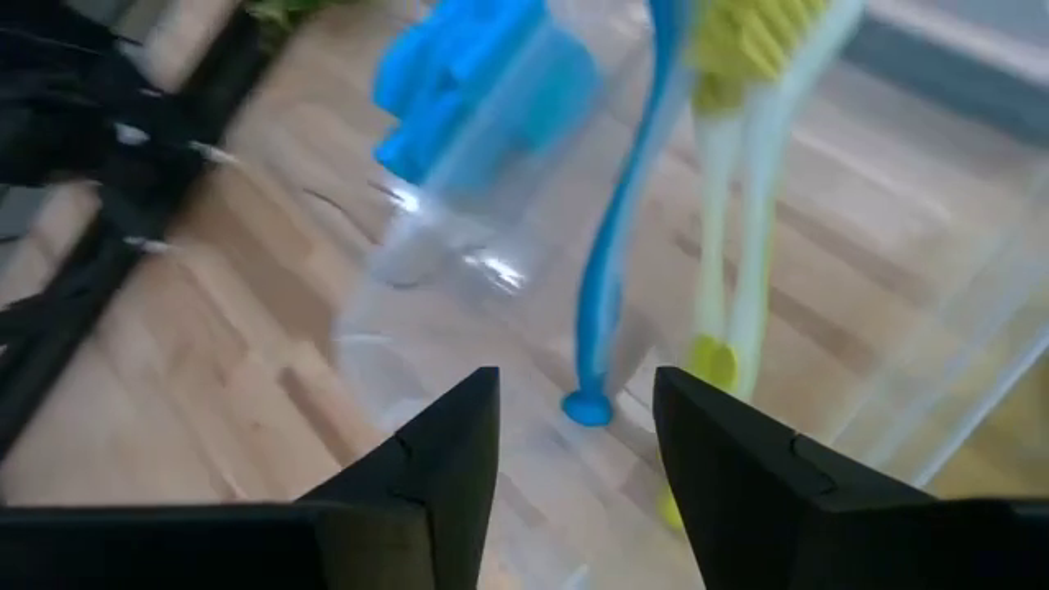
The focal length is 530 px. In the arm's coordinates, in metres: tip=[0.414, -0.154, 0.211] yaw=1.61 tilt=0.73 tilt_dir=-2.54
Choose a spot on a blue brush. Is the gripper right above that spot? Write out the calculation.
Blue brush: at (631, 181)
Where the gripper would land: (719, 409)
Offset right in the picture ≈ -0.016 m
Offset up in the picture ≈ 0.096 m
Picture right, in the arm's axes = (cos(yaw), sin(yaw)) = (cos(1.61), sin(1.61)) = (-0.039, 0.999)
Picture up, in the arm's axes = (-sin(yaw), cos(yaw)) = (-0.999, -0.039)
Move = offset right * picture right + offset up * picture up = -0.016 * (-0.039, 0.999) + 0.096 * (-0.999, -0.039) = (-0.095, -0.020) m
Target = tip + move = (0.414, -0.154) + (-0.095, -0.020) = (0.319, -0.174) m
Distance to move = sqrt((-0.095)^2 + (-0.020)^2) = 0.097 m
Lined up (within 0.02 m)? 0.097 >= 0.02, so no
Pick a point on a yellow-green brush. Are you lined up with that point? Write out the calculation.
Yellow-green brush: at (715, 164)
Where the gripper would land: (719, 409)
Offset right in the picture ≈ 0.016 m
Offset up in the picture ≈ 0.108 m
Picture right, in the arm's axes = (cos(yaw), sin(yaw)) = (cos(1.61), sin(1.61)) = (-0.039, 0.999)
Picture up, in the arm's axes = (-sin(yaw), cos(yaw)) = (-0.999, -0.039)
Move = offset right * picture right + offset up * picture up = 0.016 * (-0.039, 0.999) + 0.108 * (-0.999, -0.039) = (-0.109, 0.012) m
Target = tip + move = (0.414, -0.154) + (-0.109, 0.012) = (0.305, -0.142) m
Distance to move = sqrt((-0.109)^2 + 0.012^2) = 0.110 m
Lined up (within 0.02 m)? 0.110 >= 0.02, so no
